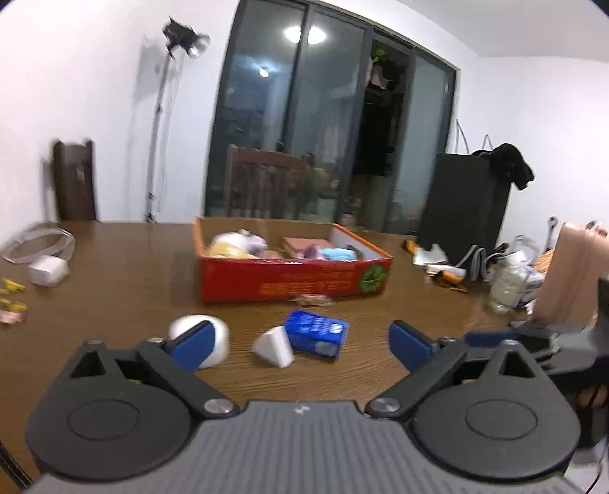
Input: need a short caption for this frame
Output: Gripper facing a cluttered table with a red box
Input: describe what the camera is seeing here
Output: A gripper's black and blue fingers reach over a brown table holding a blue block, white pieces and an open red box of assorted items, with chairs, a lamp and a dark-framed glass door behind.
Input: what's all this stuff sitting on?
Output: a brown wooden table
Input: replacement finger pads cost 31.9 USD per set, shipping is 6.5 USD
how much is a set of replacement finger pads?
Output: A set of replacement finger pads costs 31.9 USD.
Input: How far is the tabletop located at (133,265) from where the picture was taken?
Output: 45.5cm
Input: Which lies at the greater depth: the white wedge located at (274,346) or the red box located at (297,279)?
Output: The red box
